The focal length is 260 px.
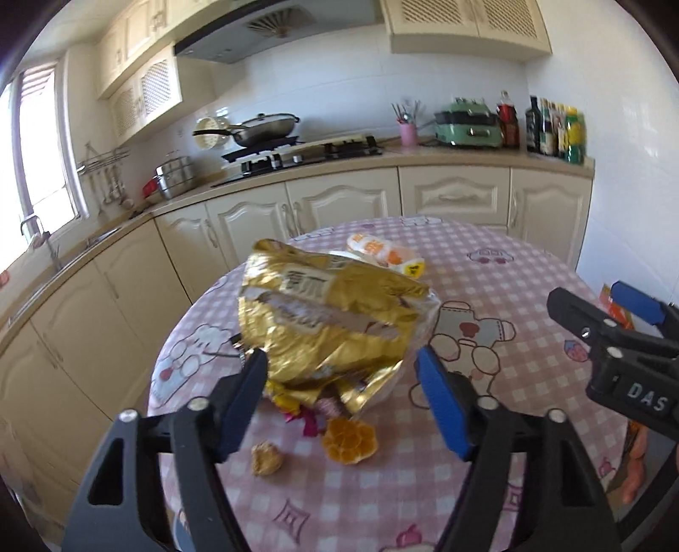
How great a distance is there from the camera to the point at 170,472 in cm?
13.8

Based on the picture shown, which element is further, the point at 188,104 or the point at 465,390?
the point at 188,104

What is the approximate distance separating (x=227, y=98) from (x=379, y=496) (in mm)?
1806

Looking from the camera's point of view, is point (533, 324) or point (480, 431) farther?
point (533, 324)

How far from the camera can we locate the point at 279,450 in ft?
0.517

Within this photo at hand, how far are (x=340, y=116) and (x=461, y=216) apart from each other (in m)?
0.856

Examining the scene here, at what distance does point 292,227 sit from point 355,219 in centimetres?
25.3

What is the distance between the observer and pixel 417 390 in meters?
0.189

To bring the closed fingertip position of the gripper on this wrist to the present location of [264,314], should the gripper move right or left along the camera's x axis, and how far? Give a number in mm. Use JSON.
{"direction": "left", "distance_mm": 47}

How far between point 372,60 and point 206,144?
1.138 m

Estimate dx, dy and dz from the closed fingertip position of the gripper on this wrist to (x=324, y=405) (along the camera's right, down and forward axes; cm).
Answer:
(-0.9, 3.2, 0.2)

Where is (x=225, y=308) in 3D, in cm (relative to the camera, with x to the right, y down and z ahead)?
(-16.0, 3.4, 33.3)

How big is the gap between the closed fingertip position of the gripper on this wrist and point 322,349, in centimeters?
1.0

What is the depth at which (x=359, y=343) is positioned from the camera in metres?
0.126

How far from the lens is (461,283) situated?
0.963ft

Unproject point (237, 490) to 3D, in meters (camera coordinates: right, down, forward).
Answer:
(-0.075, 0.148, 0.132)

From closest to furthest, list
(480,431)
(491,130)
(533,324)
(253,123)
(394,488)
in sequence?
(480,431)
(394,488)
(533,324)
(491,130)
(253,123)

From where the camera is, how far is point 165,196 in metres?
1.326

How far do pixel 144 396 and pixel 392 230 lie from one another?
1380 mm

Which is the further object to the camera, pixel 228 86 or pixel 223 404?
pixel 228 86

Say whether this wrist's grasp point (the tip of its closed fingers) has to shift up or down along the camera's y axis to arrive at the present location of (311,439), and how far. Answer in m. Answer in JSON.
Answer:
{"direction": "down", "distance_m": 0.080}

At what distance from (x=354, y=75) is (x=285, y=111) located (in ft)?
1.413

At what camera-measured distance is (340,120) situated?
1.196 m

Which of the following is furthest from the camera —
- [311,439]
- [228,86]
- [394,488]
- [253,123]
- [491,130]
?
[228,86]

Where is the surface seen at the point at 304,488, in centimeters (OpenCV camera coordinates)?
(-2.5, 13.7, 13.4)

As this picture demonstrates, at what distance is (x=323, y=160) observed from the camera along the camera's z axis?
36.43 inches

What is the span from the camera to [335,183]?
861 millimetres
